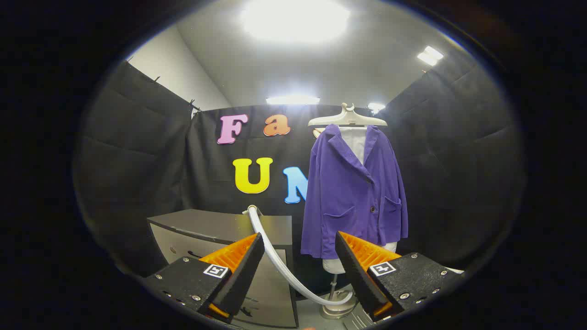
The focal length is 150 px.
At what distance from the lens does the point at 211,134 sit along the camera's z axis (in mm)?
1054

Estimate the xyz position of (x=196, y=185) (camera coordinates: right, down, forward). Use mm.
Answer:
(-754, 126, 932)

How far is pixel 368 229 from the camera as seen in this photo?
46.9 centimetres

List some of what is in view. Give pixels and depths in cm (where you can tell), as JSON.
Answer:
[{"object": "white steamer hose", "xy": [275, 256]}, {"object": "purple jacket", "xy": [353, 197], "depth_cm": 52.0}, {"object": "pale hanger", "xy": [347, 119]}, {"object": "grey cabinet", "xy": [220, 238], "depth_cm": 32.5}, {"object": "white mannequin torso", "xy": [355, 142], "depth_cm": 57.9}]

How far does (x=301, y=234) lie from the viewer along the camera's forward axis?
98.1cm

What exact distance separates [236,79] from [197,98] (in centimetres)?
95.2

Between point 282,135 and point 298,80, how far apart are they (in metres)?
1.913

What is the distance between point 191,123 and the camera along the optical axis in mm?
1018

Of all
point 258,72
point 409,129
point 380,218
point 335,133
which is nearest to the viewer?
point 380,218

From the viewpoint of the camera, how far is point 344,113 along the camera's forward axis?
0.627m

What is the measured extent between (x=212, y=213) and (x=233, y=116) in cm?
96.0

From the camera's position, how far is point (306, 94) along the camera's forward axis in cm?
277.1

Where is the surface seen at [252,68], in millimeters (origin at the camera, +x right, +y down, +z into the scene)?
(-695, -1832, 1712)

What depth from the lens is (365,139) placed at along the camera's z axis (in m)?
0.575

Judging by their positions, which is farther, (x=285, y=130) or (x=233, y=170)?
(x=285, y=130)

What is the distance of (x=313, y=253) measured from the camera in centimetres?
48.5

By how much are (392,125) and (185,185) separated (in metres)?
1.798

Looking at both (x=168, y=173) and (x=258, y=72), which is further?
(x=258, y=72)
